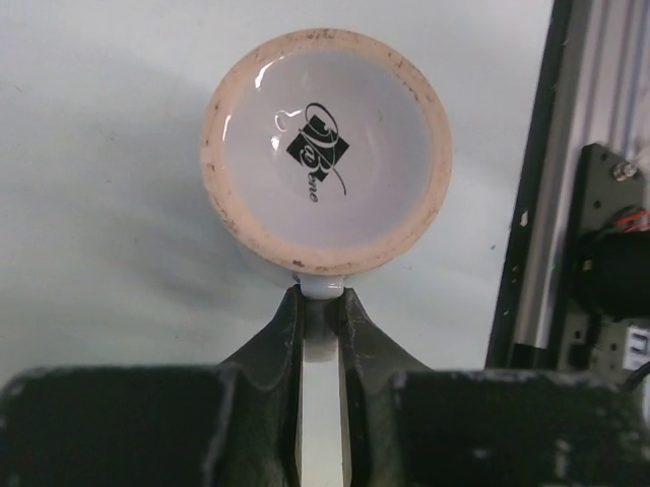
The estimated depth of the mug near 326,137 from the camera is 10.6 cm.
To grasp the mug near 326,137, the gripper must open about 6.4 cm.
